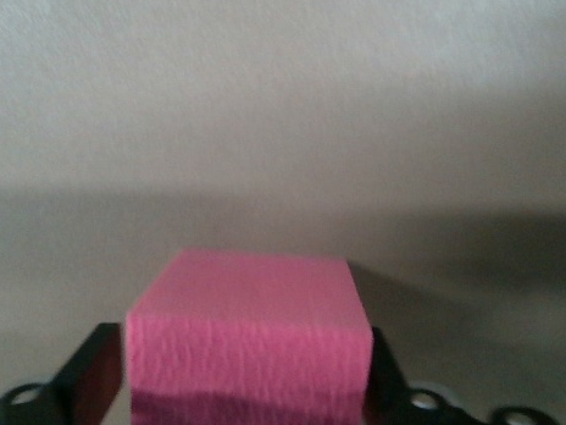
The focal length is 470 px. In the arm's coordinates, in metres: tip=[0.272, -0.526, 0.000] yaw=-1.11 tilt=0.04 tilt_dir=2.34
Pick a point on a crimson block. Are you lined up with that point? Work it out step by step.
Crimson block: pixel (247, 363)
Going straight down, the gripper lands at: (238, 357)
Gap right in the image ≈ 0.008 m
Gap up in the image ≈ 0.024 m
Image right, in the arm's axes = (cos(yaw), sin(yaw)) = (cos(-1.11), sin(-1.11)) = (0.445, -0.896)
Image up, in the arm's axes = (-sin(yaw), cos(yaw)) = (0.896, 0.445)
Move = gap right · image right + gap up · image up = 0.008 · (0.445, -0.896) + 0.024 · (0.896, 0.445) = (0.025, 0.004) m
Goal = tip + move = (0.272, -0.526) + (0.025, 0.004) = (0.297, -0.522) m
Length of the move = √(0.025² + 0.004²) = 0.025 m
Lined up (within 0.02 m)? 0.025 ≥ 0.02, so no
